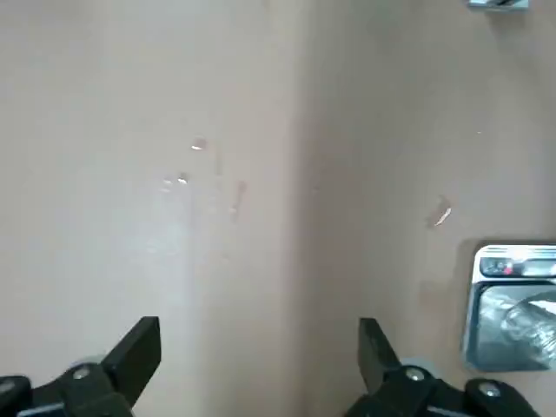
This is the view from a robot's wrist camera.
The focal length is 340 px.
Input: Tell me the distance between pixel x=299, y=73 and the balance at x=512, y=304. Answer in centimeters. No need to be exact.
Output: 47 centimeters.
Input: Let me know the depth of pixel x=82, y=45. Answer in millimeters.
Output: 447 millimeters.
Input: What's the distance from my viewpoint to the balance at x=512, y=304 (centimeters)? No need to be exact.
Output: 51 centimeters.
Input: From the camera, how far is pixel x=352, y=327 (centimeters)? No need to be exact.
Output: 53 centimeters.
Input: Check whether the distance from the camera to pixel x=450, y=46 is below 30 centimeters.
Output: No.
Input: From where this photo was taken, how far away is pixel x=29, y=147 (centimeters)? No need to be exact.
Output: 46 centimeters.
